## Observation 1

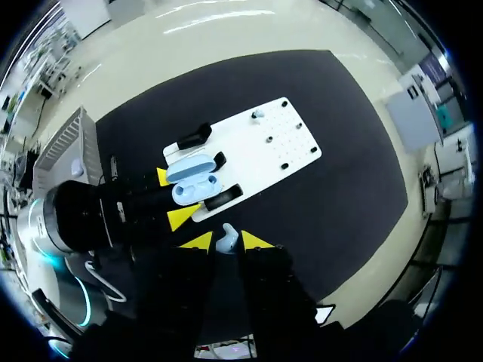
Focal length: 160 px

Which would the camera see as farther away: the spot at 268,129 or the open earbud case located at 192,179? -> spot at 268,129
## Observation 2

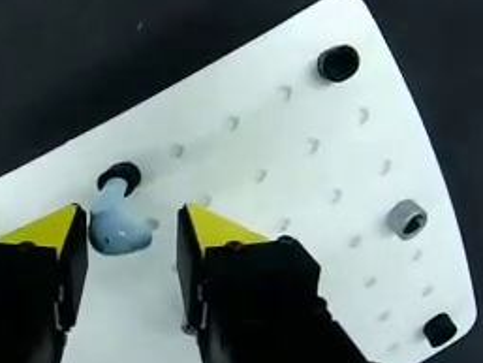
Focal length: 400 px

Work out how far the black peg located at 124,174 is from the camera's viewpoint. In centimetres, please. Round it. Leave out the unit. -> 13
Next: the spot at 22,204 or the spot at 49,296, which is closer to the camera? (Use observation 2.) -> spot at 49,296
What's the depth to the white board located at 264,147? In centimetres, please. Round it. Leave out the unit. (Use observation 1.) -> 30
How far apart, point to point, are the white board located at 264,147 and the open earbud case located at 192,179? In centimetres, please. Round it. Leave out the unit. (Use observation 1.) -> 19
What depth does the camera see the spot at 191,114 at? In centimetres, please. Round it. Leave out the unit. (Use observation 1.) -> 31
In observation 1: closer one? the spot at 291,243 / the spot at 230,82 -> spot at 291,243
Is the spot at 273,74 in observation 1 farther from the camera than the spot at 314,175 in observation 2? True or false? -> true
